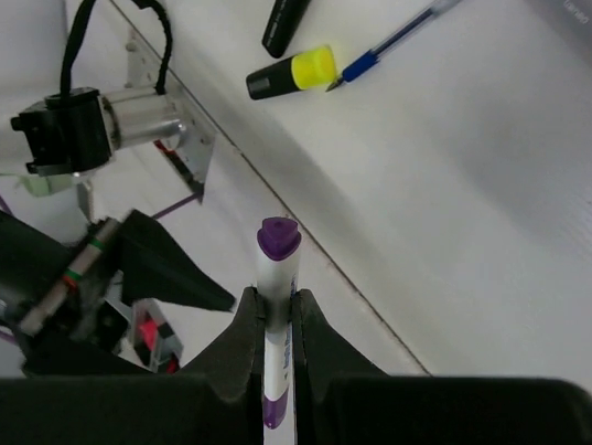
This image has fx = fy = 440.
How far back from the lens is the blue pen @ column 413, row 24? Roughly is fine. Tell me briefly. Answer: The depth is 27 centimeters.
What's the range from the camera to the purple cap @ column 280, row 239? Roughly is fine. Tell me briefly. Answer: That's 12 centimeters.
Which is farther from the spot the photo was taken from, the spot at pixel column 130, row 6 or the spot at pixel column 327, row 80? Tell me briefly. Answer: The spot at pixel column 130, row 6 is the more distant one.
What's the straight distance from the blue pen @ column 413, row 24 over to the purple cap @ column 280, row 239? Roughly is fine. Tell me briefly. Answer: roughly 21 centimeters
